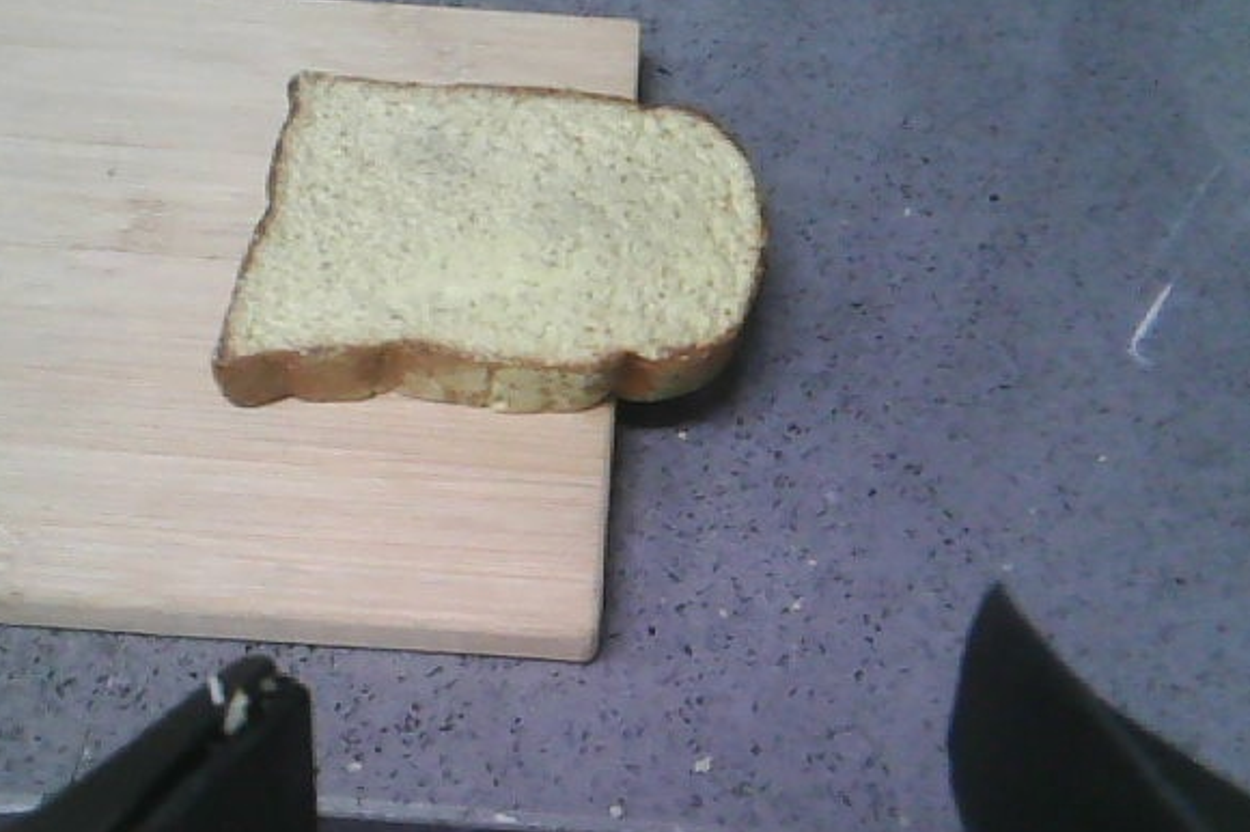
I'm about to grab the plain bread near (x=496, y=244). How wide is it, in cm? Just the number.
13.9
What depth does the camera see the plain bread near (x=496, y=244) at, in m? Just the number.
0.293
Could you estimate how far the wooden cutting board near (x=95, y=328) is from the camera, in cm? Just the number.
29.2
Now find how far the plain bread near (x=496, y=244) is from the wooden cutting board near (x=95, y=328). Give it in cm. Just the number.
11.2
